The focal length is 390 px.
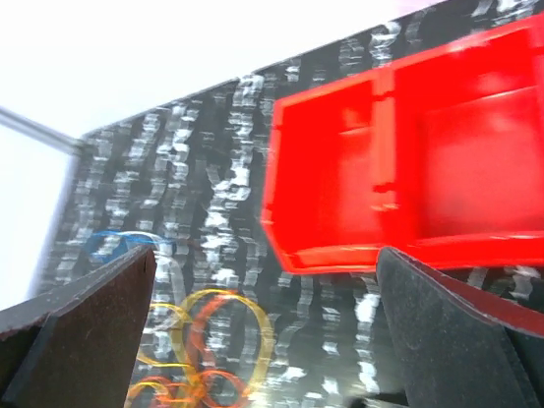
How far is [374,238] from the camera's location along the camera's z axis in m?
0.38

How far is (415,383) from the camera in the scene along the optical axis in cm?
11.1

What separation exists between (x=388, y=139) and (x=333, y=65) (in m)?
0.22

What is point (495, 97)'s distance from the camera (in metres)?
0.36

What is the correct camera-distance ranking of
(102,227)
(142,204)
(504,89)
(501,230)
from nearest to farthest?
(501,230), (504,89), (142,204), (102,227)

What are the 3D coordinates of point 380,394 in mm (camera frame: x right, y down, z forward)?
(94, 166, 333)

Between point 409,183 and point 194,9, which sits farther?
point 194,9

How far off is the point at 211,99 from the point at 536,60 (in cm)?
46.5

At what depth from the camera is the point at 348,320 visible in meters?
0.37

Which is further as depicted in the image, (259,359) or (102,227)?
(102,227)

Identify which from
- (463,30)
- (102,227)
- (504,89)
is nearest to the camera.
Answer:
(504,89)

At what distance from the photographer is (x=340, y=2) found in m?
0.45

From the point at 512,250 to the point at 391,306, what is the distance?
19.7cm

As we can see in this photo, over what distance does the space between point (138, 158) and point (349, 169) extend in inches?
17.20

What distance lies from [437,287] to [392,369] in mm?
272

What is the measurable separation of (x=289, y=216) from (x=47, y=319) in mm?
323

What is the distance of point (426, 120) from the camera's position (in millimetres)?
389

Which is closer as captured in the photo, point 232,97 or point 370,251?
point 370,251

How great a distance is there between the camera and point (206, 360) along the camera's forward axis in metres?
0.46

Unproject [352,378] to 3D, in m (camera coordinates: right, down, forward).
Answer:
(0.074, 0.159, 0.351)

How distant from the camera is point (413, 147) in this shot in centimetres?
36.1

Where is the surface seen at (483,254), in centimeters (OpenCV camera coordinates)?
(16.0, 3.8, 29.1)

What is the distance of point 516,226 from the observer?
311 mm
